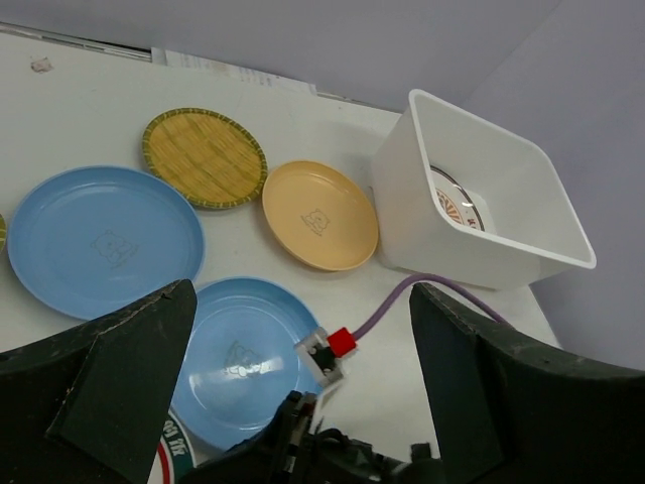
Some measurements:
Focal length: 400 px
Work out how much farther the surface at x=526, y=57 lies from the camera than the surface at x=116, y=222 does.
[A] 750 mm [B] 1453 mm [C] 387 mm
C
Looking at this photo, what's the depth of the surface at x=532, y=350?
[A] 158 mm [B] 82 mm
B
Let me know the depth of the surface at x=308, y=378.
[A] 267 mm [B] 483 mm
B
